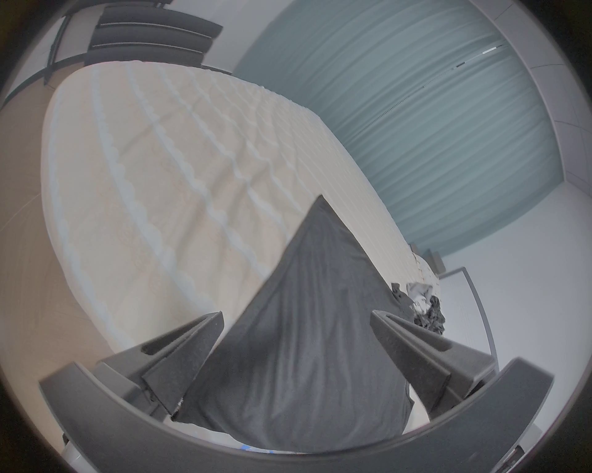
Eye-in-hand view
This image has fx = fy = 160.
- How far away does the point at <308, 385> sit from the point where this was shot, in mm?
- About 150 mm.
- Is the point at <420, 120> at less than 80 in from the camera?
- Yes.
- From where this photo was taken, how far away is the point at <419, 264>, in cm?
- About 122 cm.
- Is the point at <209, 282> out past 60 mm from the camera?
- Yes.
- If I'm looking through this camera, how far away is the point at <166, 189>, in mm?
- About 142 mm.
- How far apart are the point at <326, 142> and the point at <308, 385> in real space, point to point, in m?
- About 0.96 m.
